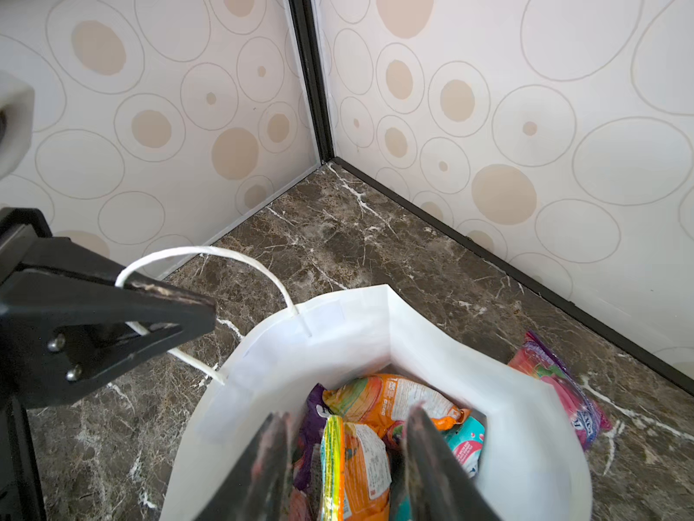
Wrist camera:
Give the 3D distance separating the orange pouch seen at (384,397) and the red-yellow pouch seen at (355,464). Give it in m.
Answer:
roughly 0.115 m
Which lies at a shorter distance from the camera: the red-yellow pouch seen at (355,464) or the teal-white pouch seen at (466,445)?
Answer:
the red-yellow pouch
How far is the teal-white pouch seen at (466,445) away from the spot at (586,173) in m?
Answer:
roughly 0.345 m
Which one's further back, the spot at (586,173) or the purple pouch seen at (311,428)?
Answer:
the spot at (586,173)
I'd like the distance from the camera to the orange pouch seen at (384,397). Give it in m.
Answer:
roughly 0.319 m
Of the two, the spot at (18,361) and the spot at (610,455), which is closest to the camera?
Answer:
the spot at (18,361)
Can you tell how far the spot at (546,108) is from the camera in m?
Answer:
roughly 0.363 m
